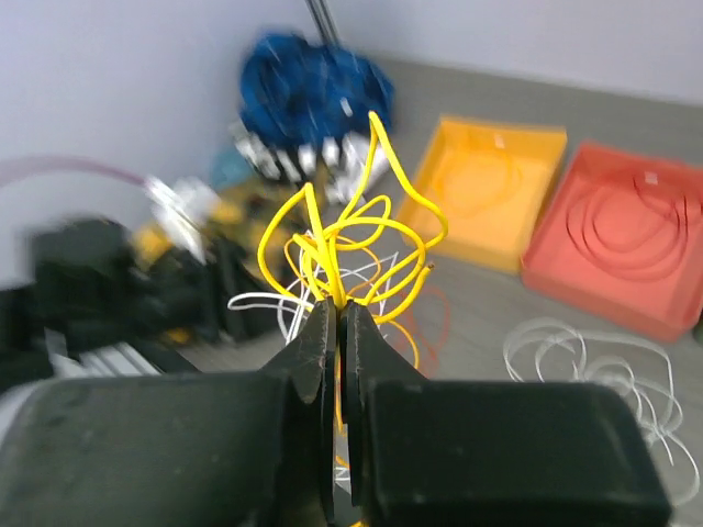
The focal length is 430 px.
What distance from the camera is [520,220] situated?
0.606 m

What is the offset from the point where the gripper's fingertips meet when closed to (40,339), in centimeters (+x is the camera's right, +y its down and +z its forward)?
(-23.4, 4.0, 17.2)

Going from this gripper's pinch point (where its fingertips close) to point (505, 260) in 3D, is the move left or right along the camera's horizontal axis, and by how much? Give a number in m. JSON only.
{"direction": "right", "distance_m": 0.197}

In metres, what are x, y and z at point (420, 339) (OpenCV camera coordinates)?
(0.089, 0.102, 0.570)

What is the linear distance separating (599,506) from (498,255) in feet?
1.773

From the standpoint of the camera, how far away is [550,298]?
0.541m

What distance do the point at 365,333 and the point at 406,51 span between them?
0.854m

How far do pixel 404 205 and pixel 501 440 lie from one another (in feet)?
1.964

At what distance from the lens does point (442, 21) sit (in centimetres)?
73.6

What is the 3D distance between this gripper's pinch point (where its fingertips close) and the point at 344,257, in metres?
0.522

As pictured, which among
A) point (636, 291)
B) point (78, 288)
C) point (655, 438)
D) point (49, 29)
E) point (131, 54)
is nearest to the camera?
point (78, 288)

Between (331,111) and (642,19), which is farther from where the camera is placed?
(331,111)

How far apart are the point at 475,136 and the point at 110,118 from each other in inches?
21.84

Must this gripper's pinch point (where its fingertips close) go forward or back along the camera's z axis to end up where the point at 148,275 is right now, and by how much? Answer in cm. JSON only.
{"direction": "forward", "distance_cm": 20.7}

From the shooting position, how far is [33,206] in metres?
0.611

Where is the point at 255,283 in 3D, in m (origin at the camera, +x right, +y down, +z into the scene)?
(-0.095, 0.020, 0.417)

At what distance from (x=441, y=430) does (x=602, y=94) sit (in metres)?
0.794

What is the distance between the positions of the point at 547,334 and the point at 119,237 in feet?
1.549

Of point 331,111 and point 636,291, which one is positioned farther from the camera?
point 331,111

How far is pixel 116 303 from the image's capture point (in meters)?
0.332

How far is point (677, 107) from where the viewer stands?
0.617m

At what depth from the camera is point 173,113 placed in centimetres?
72.0

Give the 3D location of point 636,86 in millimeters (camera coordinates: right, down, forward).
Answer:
(426, -266, 640)

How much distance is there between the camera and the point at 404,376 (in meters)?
0.082

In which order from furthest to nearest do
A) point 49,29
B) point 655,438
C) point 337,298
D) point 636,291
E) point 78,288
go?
point 49,29 > point 636,291 > point 655,438 > point 78,288 > point 337,298

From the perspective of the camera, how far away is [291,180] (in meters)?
0.725

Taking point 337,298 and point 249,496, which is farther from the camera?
point 337,298
